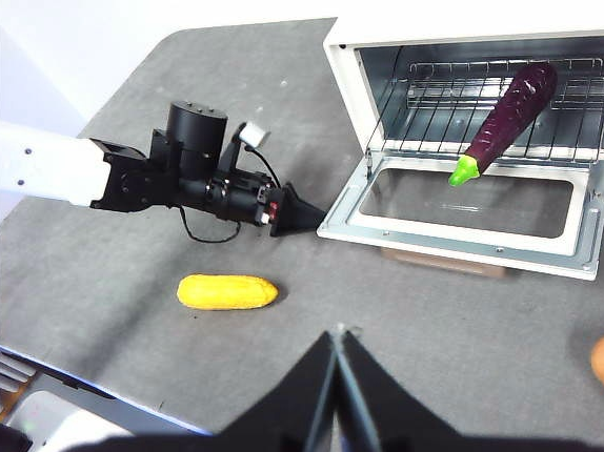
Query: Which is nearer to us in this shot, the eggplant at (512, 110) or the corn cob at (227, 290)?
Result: the eggplant
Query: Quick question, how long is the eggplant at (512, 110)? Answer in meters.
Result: 0.146 meters
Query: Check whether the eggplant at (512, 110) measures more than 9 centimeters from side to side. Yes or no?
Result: no
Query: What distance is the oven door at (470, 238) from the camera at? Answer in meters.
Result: 0.506 meters
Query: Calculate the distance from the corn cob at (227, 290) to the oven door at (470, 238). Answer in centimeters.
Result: 28.6 centimeters
